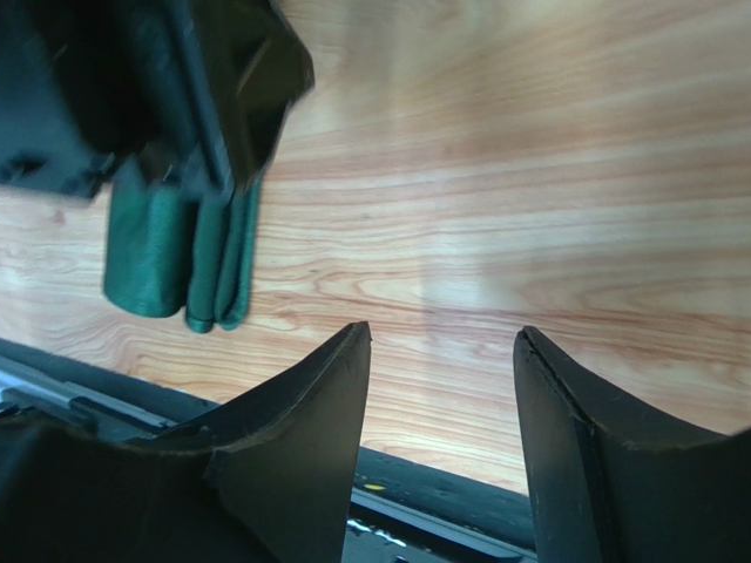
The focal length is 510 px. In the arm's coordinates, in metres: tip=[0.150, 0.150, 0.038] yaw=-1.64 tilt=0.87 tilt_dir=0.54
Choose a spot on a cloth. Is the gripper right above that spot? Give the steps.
Cloth: at (181, 243)
Where the gripper would land: (496, 311)
Gap right in the picture ~ -0.164 m
Gap up in the picture ~ 0.016 m
Picture right, in the arm's axes = (cos(yaw), sin(yaw)) = (cos(-1.64), sin(-1.64)) = (-0.069, -0.998)
Picture up, in the arm's axes = (-sin(yaw), cos(yaw)) = (0.998, -0.069)
Move = gap right * picture right + gap up * picture up = -0.164 * (-0.069, -0.998) + 0.016 * (0.998, -0.069) = (0.027, 0.163) m
Target = tip + move = (0.150, 0.150) + (0.027, 0.163) = (0.177, 0.313) m
Length of the move = sqrt(0.027**2 + 0.163**2) = 0.165 m
Lined up (within 0.02 m)? 0.165 >= 0.02, so no
